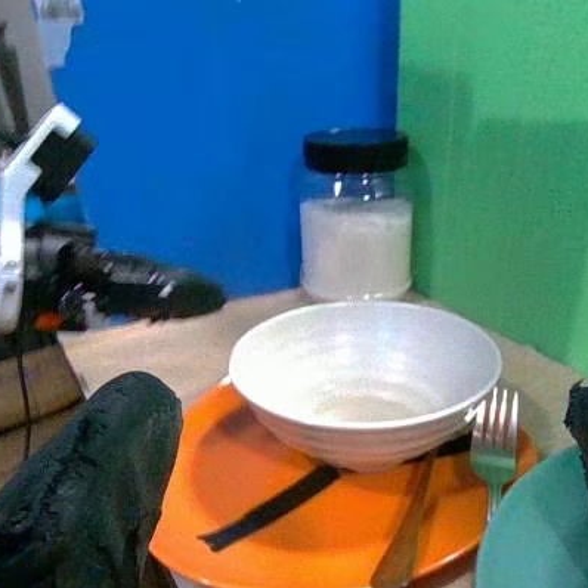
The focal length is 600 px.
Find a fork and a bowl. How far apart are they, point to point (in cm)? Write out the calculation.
Fork: pixel (494, 436), depth ≈ 33.3 cm
Bowl: pixel (362, 384), depth ≈ 40.9 cm
Offset across the image ≈ 7.4 cm
Depth offset = 40.9 - 33.3 = 7.6 cm
Total distance = sqrt(offset across the image^2 + depth offset^2) = sqrt(7.4^2 + 7.6^2) = 10.6 cm
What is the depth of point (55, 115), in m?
0.300
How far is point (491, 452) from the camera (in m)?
0.329
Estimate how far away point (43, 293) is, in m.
0.306
